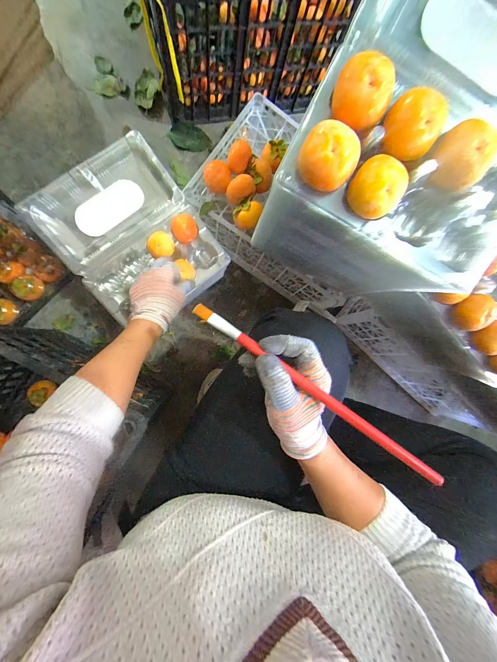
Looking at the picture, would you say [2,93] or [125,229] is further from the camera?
[2,93]

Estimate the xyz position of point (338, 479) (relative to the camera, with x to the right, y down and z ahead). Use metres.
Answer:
(0.102, 0.169, 0.288)

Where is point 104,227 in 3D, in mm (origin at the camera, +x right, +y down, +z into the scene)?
(-290, -209, 512)

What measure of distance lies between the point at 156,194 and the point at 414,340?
62.8cm

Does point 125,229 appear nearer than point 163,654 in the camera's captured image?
No

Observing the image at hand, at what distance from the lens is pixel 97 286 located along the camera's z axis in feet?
1.656

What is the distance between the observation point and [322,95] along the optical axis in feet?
0.851

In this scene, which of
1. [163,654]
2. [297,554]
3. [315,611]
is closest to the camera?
[163,654]

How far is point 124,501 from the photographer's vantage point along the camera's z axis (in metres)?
0.397

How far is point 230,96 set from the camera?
0.712 meters

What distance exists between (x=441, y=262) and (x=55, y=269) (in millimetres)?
768

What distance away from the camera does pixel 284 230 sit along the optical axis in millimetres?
438

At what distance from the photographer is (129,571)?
0.600 feet

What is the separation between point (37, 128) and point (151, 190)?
477 mm

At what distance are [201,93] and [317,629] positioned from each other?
0.989m

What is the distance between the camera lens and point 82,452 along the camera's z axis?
0.266 meters

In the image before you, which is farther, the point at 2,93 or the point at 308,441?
the point at 2,93

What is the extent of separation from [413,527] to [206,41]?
37.59 inches

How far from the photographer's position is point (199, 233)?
52.9cm

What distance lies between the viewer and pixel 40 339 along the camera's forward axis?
53.4 centimetres

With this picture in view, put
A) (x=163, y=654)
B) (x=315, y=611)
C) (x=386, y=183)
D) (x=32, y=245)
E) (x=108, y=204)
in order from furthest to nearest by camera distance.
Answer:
1. (x=32, y=245)
2. (x=108, y=204)
3. (x=386, y=183)
4. (x=315, y=611)
5. (x=163, y=654)

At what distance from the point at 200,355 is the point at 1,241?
538mm

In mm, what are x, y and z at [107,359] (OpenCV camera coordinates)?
(-193, 40, 350)
